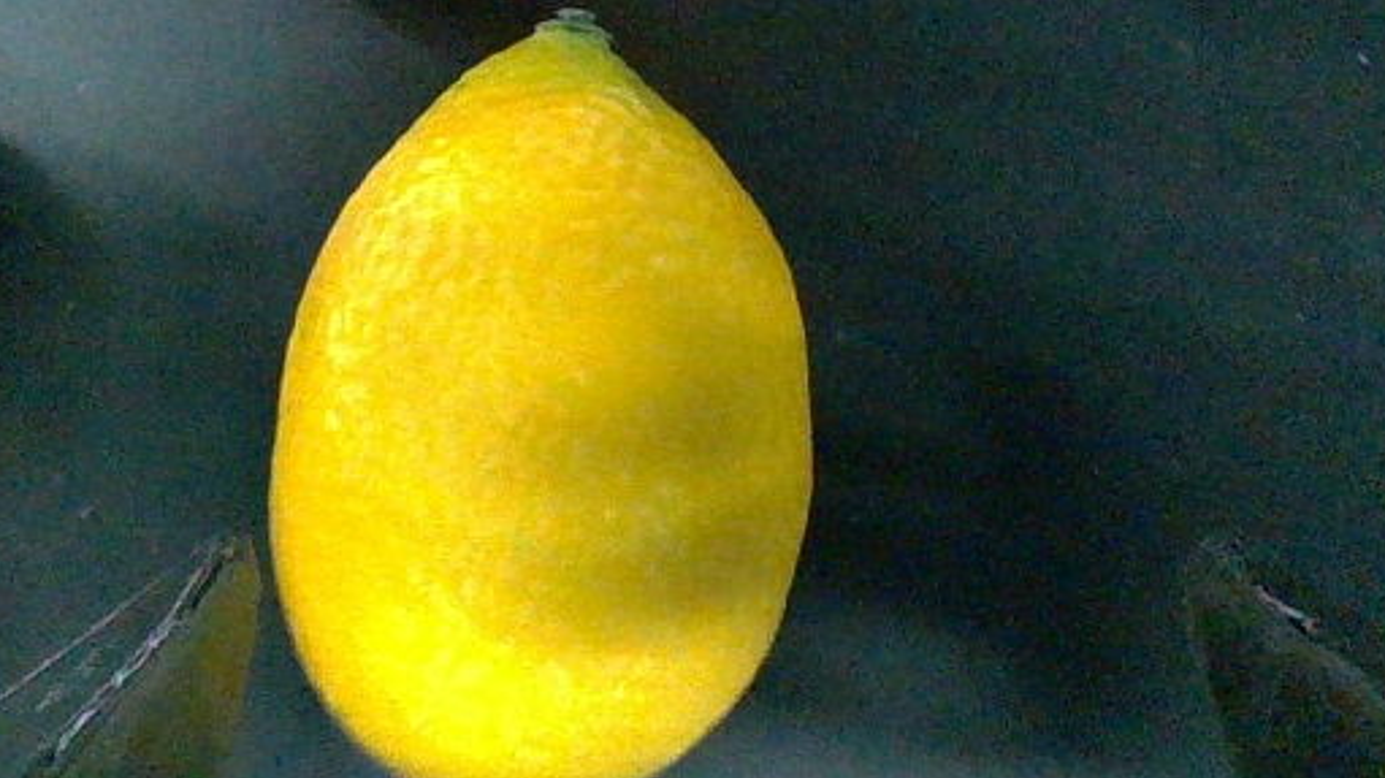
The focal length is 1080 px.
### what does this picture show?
it's a close-up of a yellow lemon on a dark surface, with gripper fingertips on either side.

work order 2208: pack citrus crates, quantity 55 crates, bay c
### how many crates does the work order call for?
it calls for 55 crates.

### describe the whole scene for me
a yellow lemon with a greenish stem end fills much of the view, with soft shadows falling across its skin. it's against a dark, grainy, bluish-green surface. the tips of two dark gripper fingers poke in from the lower left and lower right.

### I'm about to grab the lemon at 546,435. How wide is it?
I'd say 70 mm.

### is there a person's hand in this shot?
no, there's no hand

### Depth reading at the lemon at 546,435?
Depth: 104 mm.

